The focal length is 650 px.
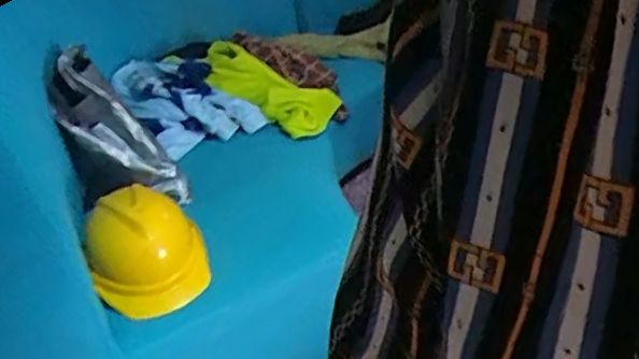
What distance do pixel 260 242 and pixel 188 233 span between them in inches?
8.50

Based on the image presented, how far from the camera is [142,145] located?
4.674 ft

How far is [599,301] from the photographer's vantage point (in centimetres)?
19.8

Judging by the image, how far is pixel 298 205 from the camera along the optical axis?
169.0cm

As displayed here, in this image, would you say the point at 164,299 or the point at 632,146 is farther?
the point at 164,299

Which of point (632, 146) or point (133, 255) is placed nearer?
point (632, 146)

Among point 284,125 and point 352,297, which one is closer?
point 352,297

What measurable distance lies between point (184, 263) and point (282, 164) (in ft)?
1.734

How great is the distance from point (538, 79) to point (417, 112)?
5.0 centimetres

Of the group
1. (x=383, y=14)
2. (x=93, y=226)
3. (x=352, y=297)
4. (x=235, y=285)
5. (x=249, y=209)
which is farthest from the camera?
(x=383, y=14)

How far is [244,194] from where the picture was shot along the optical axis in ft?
5.312

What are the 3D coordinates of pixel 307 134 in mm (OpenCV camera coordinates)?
(-34, -123, 1803)

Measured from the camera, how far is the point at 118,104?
1.501 m

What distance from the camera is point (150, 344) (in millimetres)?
1182

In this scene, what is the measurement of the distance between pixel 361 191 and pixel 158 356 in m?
1.221

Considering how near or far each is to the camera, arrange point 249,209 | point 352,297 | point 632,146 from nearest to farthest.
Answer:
point 632,146, point 352,297, point 249,209

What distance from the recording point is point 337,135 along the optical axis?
1.864m

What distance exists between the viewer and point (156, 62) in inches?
68.91

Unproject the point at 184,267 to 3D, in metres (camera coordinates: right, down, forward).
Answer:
(-0.260, 0.169, 1.259)

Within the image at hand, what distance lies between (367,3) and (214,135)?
1236 millimetres

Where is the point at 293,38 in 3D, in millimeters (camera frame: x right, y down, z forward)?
(-88, -475, 2194)

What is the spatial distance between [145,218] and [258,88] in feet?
2.347

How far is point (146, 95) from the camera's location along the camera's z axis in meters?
1.686
